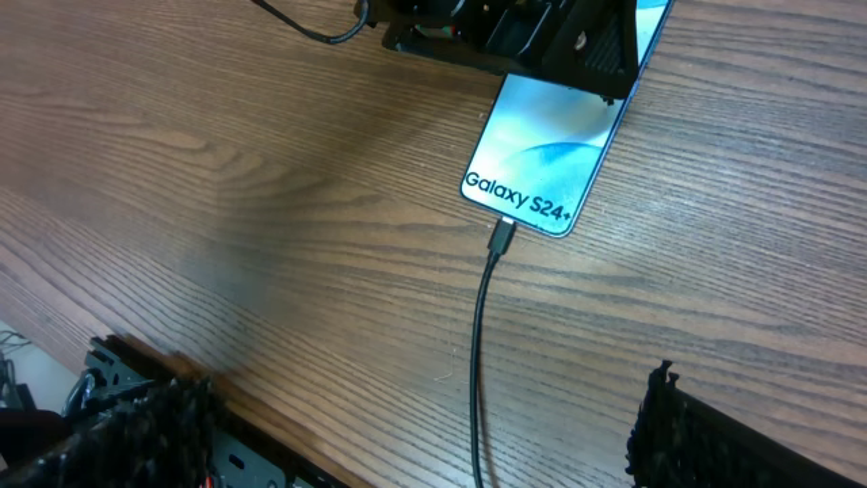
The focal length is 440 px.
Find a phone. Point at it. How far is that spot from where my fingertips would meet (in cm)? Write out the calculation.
Where the fingertips would meet: pixel (428, 403), depth ~ 9.5 cm
Phone: pixel (552, 124), depth ~ 26.5 cm
Forward = object depth - fingertip depth = 26.5 - 9.5 = 17.0 cm
Right of the fingertips ~ 7.4 cm
Down from the fingertips ~ -10.6 cm
Total distance = sqrt(forward**2 + right**2 + down**2) = sqrt(17.0**2 + 7.4**2 + (-10.6)**2) = 21.4 cm
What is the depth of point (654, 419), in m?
0.089
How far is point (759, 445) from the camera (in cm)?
6.5
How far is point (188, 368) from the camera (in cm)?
38.2
